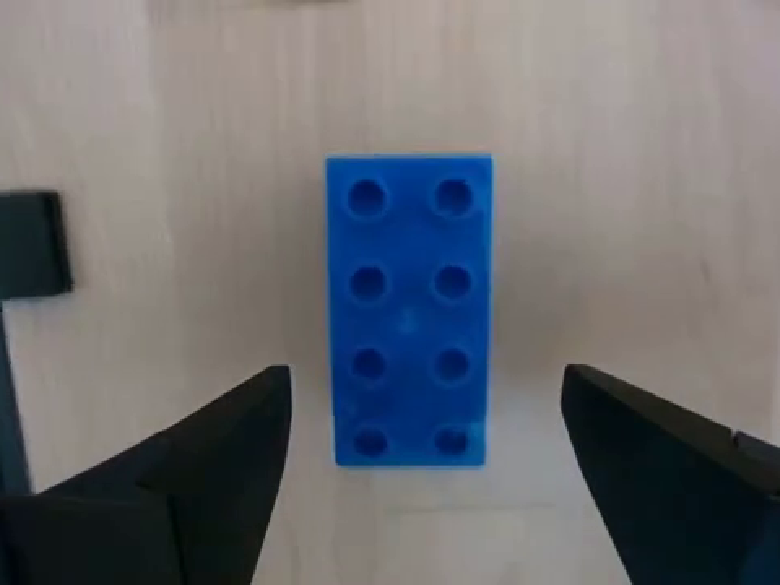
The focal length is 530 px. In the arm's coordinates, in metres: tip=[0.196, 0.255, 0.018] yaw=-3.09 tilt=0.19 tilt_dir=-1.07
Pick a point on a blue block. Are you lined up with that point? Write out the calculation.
Blue block: at (408, 309)
Spot straight below the gripper: (427, 383)
Error right in the image: about -0.004 m
Error up in the image: about 0.015 m
Image right, in the arm's axes = (cos(yaw), sin(yaw)) = (cos(-3.09), sin(-3.09)) = (-0.999, -0.052)
Image up, in the arm's axes = (-sin(yaw), cos(yaw)) = (0.052, -0.999)
Move = error right * image right + error up * image up = -0.004 * (-0.999, -0.052) + 0.015 * (0.052, -0.999) = (0.005, -0.015) m
New position = tip + move = (0.196, 0.255) + (0.005, -0.015) = (0.201, 0.240) m
Length of the move = sqrt(0.005^2 + (-0.015)^2) = 0.016 m
Lined up (within 0.02 m)? 0.016 < 0.02, so yes
